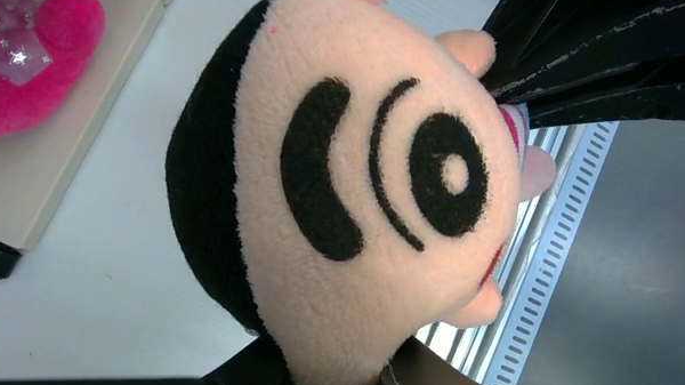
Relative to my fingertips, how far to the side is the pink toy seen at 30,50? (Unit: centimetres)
19.9 centimetres to the left.
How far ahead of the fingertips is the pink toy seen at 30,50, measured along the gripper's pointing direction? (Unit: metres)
Roughly 0.194 metres ahead of the tips.
